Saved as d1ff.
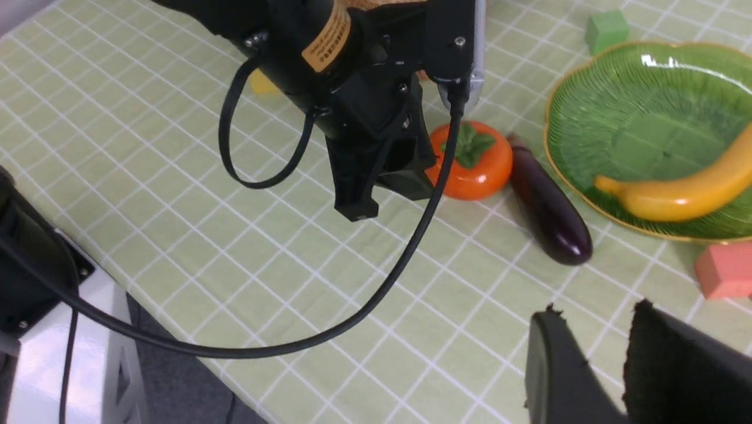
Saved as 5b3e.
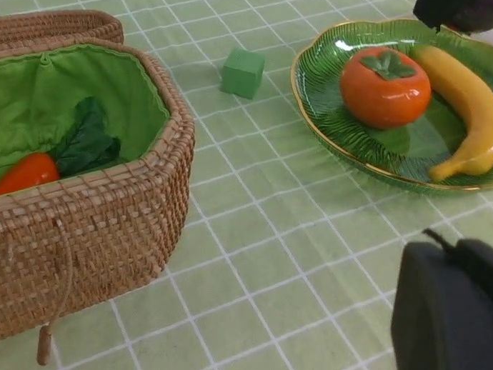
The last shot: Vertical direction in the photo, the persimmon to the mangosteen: up.
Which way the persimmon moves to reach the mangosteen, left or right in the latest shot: right.
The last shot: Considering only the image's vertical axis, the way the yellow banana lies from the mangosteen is down.
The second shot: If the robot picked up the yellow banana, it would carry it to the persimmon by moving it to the left in the frame.
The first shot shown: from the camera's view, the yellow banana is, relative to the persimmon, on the right.
